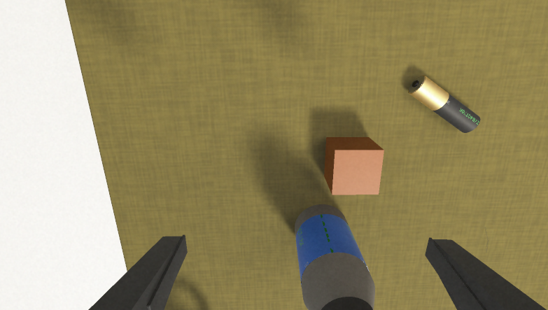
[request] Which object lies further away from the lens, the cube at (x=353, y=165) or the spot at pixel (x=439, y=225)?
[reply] spot at pixel (x=439, y=225)
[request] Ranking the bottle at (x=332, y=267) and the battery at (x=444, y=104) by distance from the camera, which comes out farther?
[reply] battery
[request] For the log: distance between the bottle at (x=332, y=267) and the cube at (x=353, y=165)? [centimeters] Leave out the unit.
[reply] 6.3
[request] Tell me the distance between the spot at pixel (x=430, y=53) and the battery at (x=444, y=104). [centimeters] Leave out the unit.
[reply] 3.5
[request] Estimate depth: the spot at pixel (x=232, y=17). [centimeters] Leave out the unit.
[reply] 18.3
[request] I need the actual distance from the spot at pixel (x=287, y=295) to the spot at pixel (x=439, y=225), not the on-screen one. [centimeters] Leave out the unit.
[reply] 14.1
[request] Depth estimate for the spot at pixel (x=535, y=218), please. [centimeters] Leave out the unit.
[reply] 23.0
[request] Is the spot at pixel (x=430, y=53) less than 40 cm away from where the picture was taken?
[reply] Yes.
